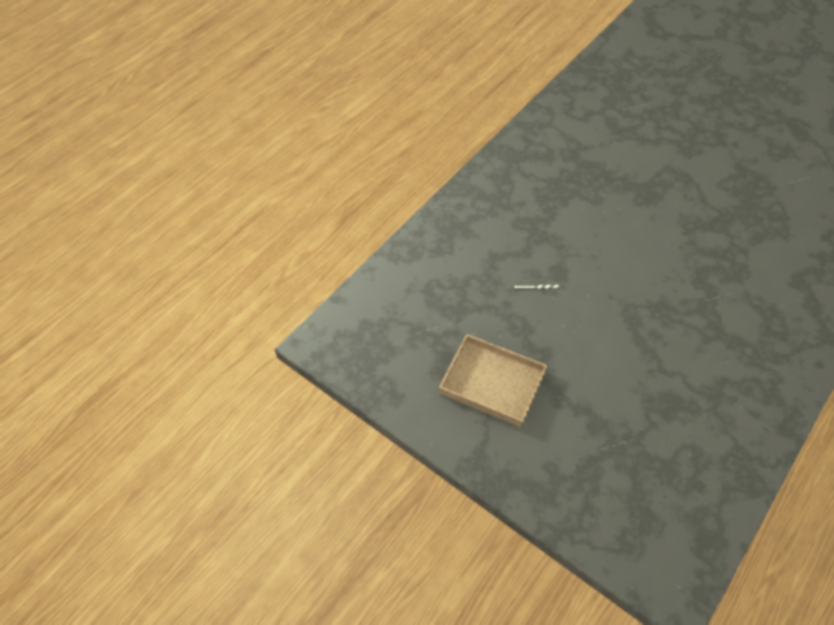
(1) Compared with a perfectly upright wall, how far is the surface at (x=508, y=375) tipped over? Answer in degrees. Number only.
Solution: 90
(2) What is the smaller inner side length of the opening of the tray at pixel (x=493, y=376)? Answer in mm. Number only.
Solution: 95
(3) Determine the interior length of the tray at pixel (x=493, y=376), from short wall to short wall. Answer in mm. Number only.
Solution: 123
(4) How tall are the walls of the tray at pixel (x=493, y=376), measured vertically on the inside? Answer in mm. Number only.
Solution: 16
